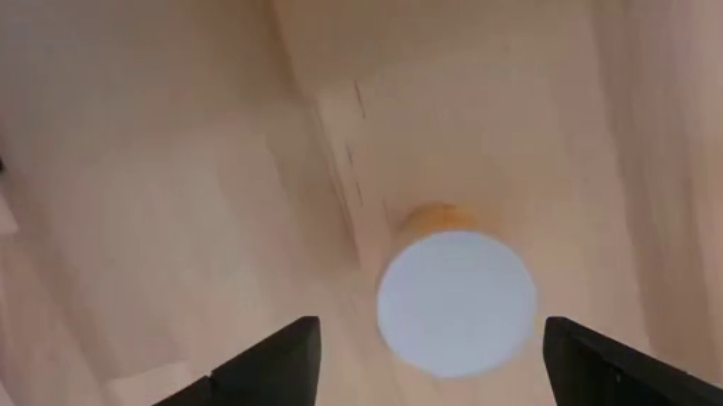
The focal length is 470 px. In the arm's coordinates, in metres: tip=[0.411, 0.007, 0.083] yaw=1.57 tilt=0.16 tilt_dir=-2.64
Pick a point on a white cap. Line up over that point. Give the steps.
White cap: pixel (456, 288)
Spot straight below the gripper: (437, 302)
Gap right in the image ≈ 0.005 m
Gap up in the image ≈ 0.005 m
Image right, in the arm's axes = (cos(yaw), sin(yaw)) = (cos(1.57), sin(1.57)) = (0.001, 1.000)
Image up, in the arm's axes = (-sin(yaw), cos(yaw)) = (-1.000, 0.001)
Move = gap right * image right + gap up * image up = 0.005 * (0.001, 1.000) + 0.005 * (-1.000, 0.001) = (-0.005, 0.005) m
Goal = tip + move = (0.411, 0.007) + (-0.005, 0.005) = (0.406, 0.012) m
Distance to move = sqrt((-0.005)^2 + 0.005^2) = 0.007 m
Lined up before the move (within 0.02 m)? 0.007 < 0.02, so yes
